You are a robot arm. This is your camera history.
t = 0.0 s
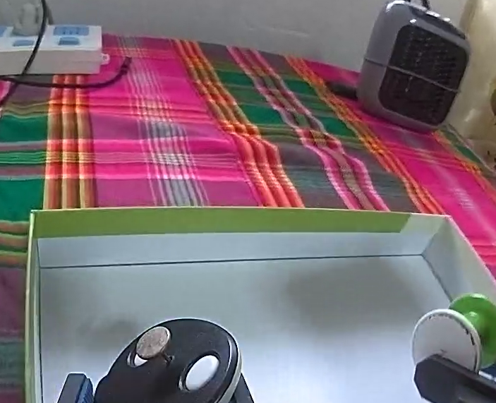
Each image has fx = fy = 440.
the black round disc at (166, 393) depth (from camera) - 94 mm
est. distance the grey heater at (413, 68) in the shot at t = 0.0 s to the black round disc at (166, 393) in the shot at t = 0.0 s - 423 mm
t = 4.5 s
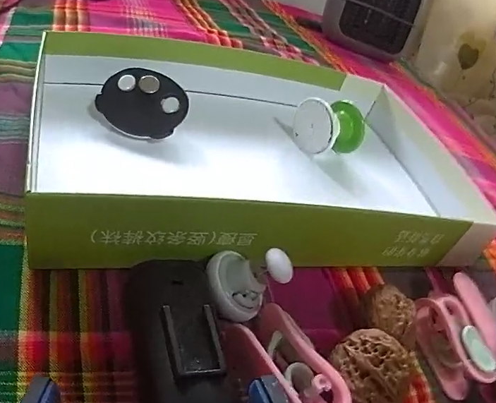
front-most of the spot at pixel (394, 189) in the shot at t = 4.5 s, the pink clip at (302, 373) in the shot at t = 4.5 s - the pink clip at (302, 373) in the shot at t = 4.5 s
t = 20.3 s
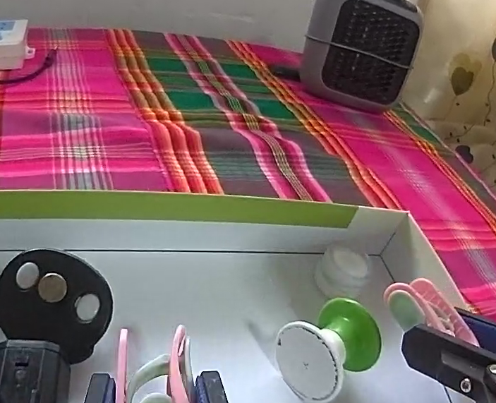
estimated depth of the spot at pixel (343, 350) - 156 mm
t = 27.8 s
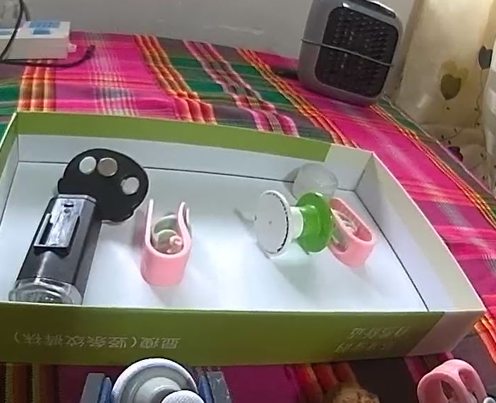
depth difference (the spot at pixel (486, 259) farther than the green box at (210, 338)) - 167 mm
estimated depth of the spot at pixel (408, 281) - 254 mm
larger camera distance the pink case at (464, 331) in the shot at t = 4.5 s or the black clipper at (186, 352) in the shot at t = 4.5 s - the pink case
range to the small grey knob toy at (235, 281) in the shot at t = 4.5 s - 149 mm
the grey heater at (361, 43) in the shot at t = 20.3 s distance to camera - 401 mm
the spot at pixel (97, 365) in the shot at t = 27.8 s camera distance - 146 mm
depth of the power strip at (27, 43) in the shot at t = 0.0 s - 331 mm
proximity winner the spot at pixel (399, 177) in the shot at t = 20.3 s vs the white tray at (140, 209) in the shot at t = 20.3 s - the white tray at (140, 209) in the shot at t = 20.3 s
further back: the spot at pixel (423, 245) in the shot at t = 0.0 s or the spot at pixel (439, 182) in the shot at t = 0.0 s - the spot at pixel (439, 182) in the shot at t = 0.0 s
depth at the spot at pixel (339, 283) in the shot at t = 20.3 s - 209 mm
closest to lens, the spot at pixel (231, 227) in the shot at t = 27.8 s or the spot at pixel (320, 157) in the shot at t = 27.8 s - the spot at pixel (231, 227) in the shot at t = 27.8 s
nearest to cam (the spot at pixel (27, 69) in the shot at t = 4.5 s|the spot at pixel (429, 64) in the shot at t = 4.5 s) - the spot at pixel (27, 69) in the shot at t = 4.5 s
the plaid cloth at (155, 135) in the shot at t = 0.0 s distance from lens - 292 mm
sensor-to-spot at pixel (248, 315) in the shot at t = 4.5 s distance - 148 mm
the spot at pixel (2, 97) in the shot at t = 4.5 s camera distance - 214 mm
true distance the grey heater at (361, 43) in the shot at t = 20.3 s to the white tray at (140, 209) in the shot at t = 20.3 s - 316 mm
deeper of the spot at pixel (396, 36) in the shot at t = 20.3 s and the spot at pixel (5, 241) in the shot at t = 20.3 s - the spot at pixel (396, 36) in the shot at t = 20.3 s
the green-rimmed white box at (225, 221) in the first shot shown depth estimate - 201 mm
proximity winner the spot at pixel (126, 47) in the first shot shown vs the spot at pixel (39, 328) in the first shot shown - the spot at pixel (39, 328) in the first shot shown
